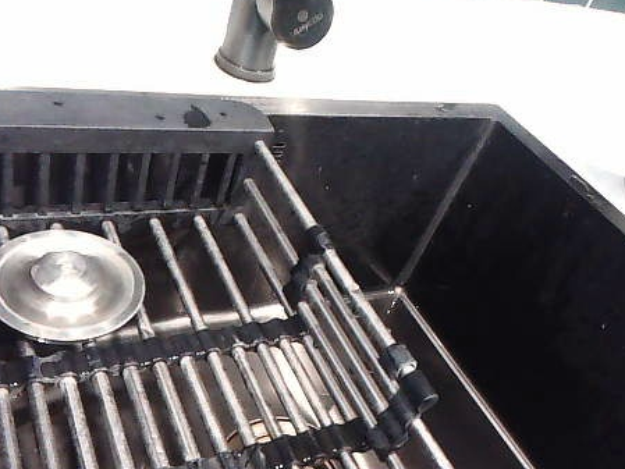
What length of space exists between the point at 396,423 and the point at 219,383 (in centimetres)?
9.9

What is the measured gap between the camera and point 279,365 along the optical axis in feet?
1.25

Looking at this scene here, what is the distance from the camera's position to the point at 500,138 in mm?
556

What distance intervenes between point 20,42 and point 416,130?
30.1cm

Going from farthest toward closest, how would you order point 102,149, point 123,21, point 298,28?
point 123,21 → point 298,28 → point 102,149

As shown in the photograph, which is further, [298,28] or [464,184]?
[464,184]

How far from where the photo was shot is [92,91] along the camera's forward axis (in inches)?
15.47

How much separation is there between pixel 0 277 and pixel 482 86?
1.537ft

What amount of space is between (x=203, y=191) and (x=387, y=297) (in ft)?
0.91

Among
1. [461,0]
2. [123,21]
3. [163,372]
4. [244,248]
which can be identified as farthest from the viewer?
[461,0]

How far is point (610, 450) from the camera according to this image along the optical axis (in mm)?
480

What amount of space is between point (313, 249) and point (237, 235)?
0.336 ft

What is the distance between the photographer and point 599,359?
0.49 m

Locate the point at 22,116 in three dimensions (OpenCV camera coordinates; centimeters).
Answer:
(-16.2, -6.6, 35.3)

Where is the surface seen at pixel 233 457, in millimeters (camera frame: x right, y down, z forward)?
(-40, 111, 309)

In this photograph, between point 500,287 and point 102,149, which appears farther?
point 500,287

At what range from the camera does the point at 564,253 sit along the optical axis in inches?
20.07

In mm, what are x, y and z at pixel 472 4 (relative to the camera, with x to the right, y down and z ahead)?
(158, -227, 649)

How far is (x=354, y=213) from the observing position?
1.836 ft

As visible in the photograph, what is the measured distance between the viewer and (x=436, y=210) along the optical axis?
1.991ft

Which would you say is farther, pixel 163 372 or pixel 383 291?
pixel 383 291

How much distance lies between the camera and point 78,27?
465 millimetres

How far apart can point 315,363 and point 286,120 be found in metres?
0.18
